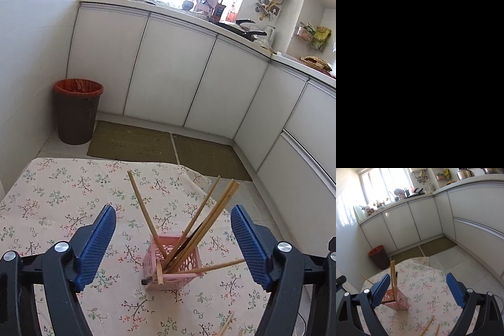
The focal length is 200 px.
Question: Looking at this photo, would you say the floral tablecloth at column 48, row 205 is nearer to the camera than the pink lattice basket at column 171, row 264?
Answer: No

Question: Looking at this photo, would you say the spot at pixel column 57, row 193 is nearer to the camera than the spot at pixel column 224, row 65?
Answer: Yes

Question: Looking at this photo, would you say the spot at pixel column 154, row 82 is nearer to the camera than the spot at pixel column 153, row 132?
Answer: Yes

